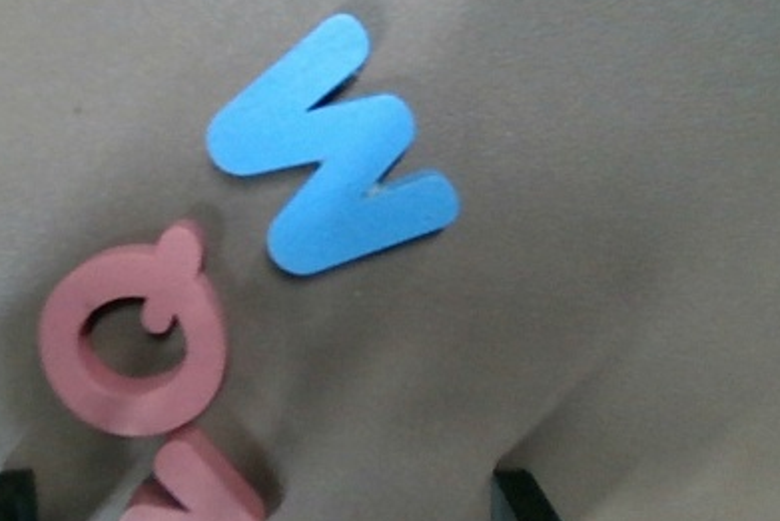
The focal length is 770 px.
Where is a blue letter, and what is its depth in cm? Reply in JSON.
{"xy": [346, 216], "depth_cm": 12.7}
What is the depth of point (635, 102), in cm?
13.0
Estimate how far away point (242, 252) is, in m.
0.136
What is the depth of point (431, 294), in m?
0.136
